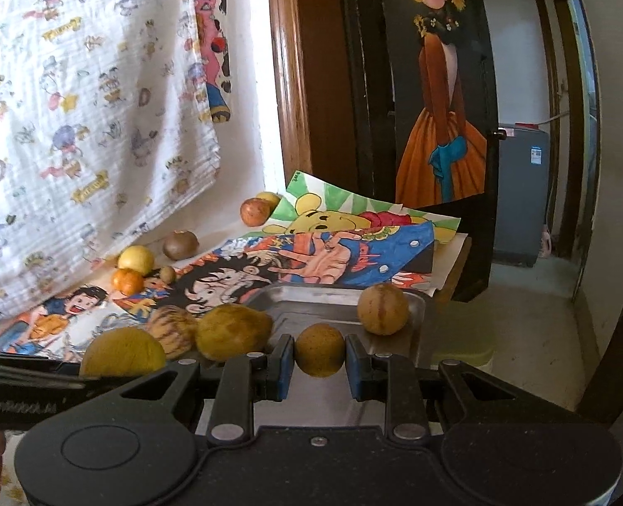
**Of the spot at pixel (270,89) and the spot at pixel (447,161), which lies nearer to the camera?**
The spot at pixel (270,89).

**What is the range offset of the spot at pixel (500,71) behind the spot at pixel (275,60)?**
100.6 centimeters.

**Estimate how far from the lens the spot at pixel (523,319) is.**
118.2 centimeters.

**depth of the spot at pixel (401,297)**
26.7 centimeters.

**In this picture, how far from the camera is the spot at pixel (429,98)?**
88.8 centimeters.

